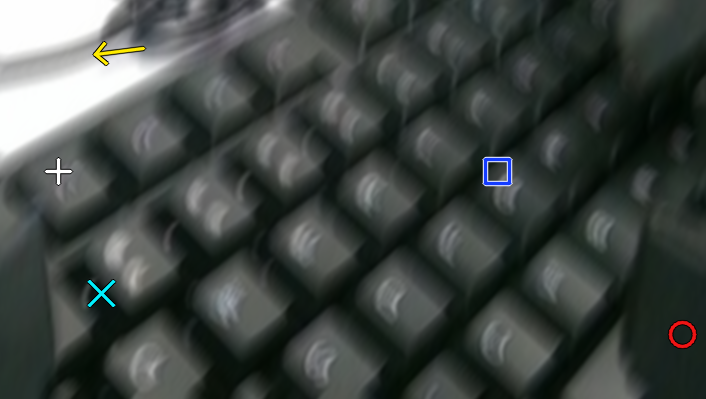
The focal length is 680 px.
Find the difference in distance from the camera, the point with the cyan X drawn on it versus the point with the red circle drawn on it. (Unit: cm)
3.6

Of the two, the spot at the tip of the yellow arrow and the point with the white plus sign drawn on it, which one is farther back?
spot at the tip of the yellow arrow

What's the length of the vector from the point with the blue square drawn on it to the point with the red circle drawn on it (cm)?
7.3

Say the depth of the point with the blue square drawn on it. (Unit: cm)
15.3

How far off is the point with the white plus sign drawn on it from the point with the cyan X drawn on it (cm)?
2.7

